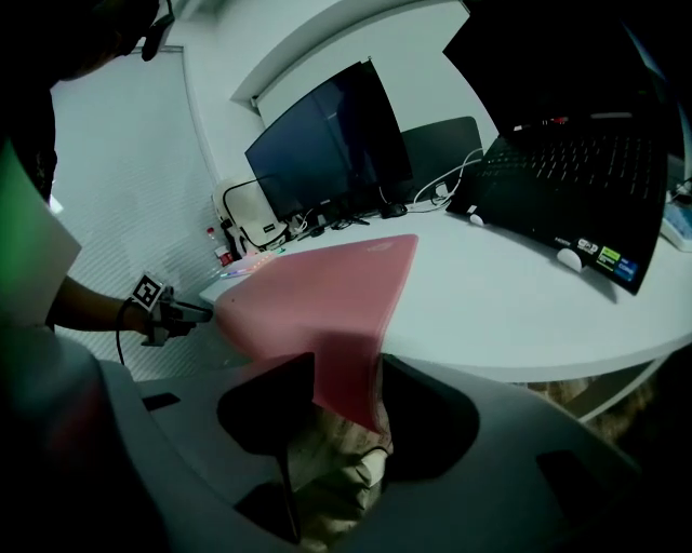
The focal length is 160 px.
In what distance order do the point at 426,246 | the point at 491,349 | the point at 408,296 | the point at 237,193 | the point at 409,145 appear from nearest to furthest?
the point at 491,349 → the point at 408,296 → the point at 426,246 → the point at 409,145 → the point at 237,193

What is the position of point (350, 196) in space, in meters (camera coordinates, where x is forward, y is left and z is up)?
(0.512, -0.011, 0.266)

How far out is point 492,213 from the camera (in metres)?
0.198

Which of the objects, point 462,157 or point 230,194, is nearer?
point 462,157

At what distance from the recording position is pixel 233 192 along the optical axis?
56.8 cm

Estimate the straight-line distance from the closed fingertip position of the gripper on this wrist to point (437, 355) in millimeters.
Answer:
69

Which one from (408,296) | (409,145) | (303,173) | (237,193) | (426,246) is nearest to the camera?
(408,296)

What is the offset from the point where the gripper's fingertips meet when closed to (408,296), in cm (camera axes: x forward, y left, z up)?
(5.1, -6.8, 3.2)

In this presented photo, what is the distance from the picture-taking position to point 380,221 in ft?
1.523

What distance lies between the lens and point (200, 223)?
0.600 meters

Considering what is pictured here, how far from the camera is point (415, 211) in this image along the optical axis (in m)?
0.435

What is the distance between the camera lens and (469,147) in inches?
14.00

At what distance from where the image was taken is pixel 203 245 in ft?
2.016

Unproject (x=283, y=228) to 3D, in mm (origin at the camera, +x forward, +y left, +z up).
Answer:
(739, 306, 228)

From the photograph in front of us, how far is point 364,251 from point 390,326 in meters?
0.137

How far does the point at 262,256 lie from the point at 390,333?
525 millimetres

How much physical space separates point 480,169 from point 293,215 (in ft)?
2.189

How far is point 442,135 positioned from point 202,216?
3.397 ft

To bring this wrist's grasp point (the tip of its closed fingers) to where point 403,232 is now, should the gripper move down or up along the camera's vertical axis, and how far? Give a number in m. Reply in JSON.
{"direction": "up", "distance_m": 0.144}

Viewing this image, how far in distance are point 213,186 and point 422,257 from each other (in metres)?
1.003

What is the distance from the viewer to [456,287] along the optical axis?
0.474 feet

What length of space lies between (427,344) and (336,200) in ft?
1.794

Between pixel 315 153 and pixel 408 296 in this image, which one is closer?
pixel 408 296

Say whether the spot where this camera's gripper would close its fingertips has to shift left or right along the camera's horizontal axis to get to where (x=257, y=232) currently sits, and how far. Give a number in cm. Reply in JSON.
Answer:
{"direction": "left", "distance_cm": 38.0}

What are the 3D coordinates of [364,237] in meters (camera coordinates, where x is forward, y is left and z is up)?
(0.390, -0.042, 0.094)

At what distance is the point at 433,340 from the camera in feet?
0.356

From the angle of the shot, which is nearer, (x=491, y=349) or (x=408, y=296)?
(x=491, y=349)
